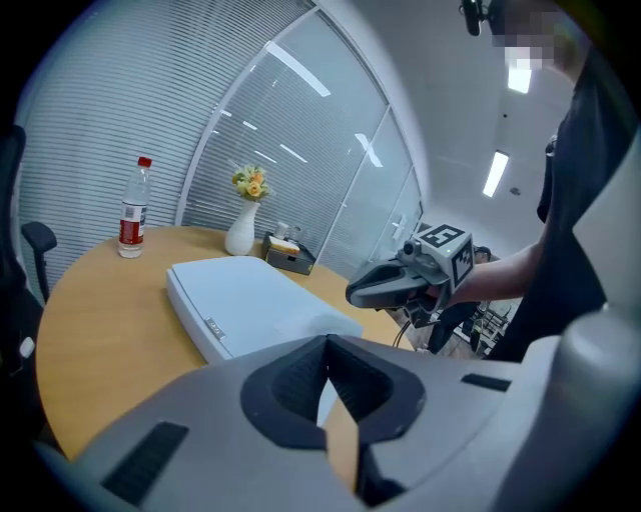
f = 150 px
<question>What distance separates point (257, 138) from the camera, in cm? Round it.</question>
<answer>Around 65 centimetres</answer>
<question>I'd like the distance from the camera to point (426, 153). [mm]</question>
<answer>Around 2147 millimetres</answer>
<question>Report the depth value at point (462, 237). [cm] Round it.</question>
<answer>Around 16 centimetres</answer>
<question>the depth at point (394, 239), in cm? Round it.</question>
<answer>Around 265 centimetres</answer>
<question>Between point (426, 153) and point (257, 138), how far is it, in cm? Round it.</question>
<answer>Around 301 centimetres</answer>
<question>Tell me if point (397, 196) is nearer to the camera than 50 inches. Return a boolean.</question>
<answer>False</answer>
